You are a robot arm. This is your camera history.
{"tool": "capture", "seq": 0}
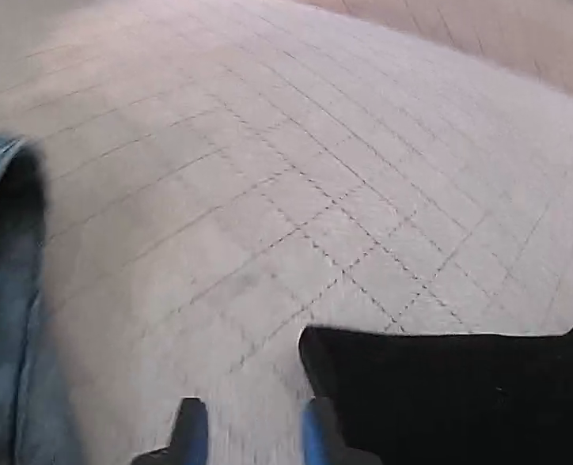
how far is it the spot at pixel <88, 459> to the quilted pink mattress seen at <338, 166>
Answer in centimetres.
22.5
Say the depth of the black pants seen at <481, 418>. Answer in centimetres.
19.3
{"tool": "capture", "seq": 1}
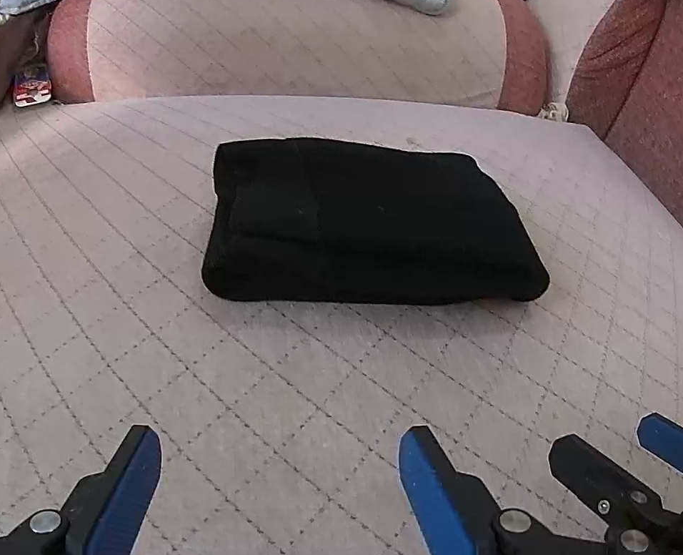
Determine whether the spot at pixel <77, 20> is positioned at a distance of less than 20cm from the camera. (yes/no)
No.
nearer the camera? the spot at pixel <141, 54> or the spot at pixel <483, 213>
spot at pixel <483, 213>
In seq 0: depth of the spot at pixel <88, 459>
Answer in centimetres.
15.0
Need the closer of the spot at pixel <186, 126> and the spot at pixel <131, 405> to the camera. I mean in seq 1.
spot at pixel <131, 405>
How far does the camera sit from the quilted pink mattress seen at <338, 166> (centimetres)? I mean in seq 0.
30.8
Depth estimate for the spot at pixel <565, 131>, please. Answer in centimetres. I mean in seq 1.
61.0
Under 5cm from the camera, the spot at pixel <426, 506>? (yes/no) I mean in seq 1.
No.
